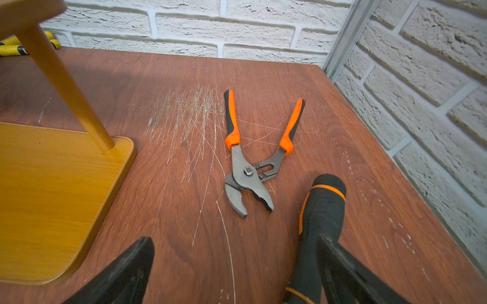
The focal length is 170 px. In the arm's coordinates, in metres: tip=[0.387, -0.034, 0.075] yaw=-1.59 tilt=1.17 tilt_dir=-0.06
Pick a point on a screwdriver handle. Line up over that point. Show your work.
Screwdriver handle: pixel (321, 208)
Where the gripper would land: (227, 266)
Gap right in the image ≈ 0.082 m
Gap up in the image ≈ 0.040 m
Image right, in the arm's axes = (cos(yaw), sin(yaw)) = (cos(-1.59), sin(-1.59)) = (-0.019, -1.000)
Image up, in the arm's axes = (-sin(yaw), cos(yaw)) = (1.000, -0.019)
Move = gap right × image right + gap up × image up = 0.082 × (-0.019, -1.000) + 0.040 × (1.000, -0.019) = (0.038, -0.083) m
Target = tip + move = (0.387, -0.034) + (0.038, -0.083) = (0.425, -0.117) m
Length of the move = √(0.038² + (-0.083)²) = 0.091 m
Lined up to begin with (within 0.02 m)? 0.091 ≥ 0.02, so no
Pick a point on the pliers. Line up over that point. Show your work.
Pliers: pixel (245, 171)
Where the gripper would land: (227, 266)
Gap right in the image ≈ 0.014 m
Gap up in the image ≈ 0.080 m
Image right, in the arm's axes = (cos(yaw), sin(yaw)) = (cos(-1.59), sin(-1.59)) = (-0.019, -1.000)
Image up, in the arm's axes = (-sin(yaw), cos(yaw)) = (1.000, -0.019)
Move = gap right × image right + gap up × image up = 0.014 × (-0.019, -1.000) + 0.080 × (1.000, -0.019) = (0.080, -0.016) m
Target = tip + move = (0.387, -0.034) + (0.080, -0.016) = (0.467, -0.050) m
Length of the move = √(0.080² + (-0.016)²) = 0.082 m
Lined up to begin with (within 0.02 m)? 0.082 ≥ 0.02, so no
